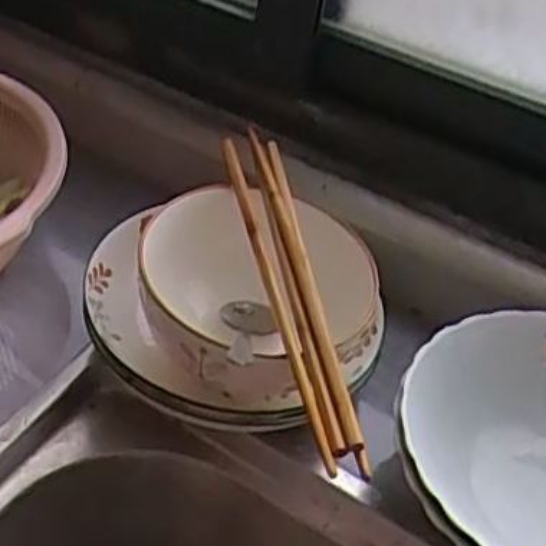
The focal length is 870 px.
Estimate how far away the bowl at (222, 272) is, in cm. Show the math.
Opposite edges: (139, 291), (379, 291)
Actual size ≈ 13.4 cm
Apparent size = 379 - 139 = 240 px
Depth = focal length * actual size / apparent size = 870 * 13.4 / 240 = 48.6 cm
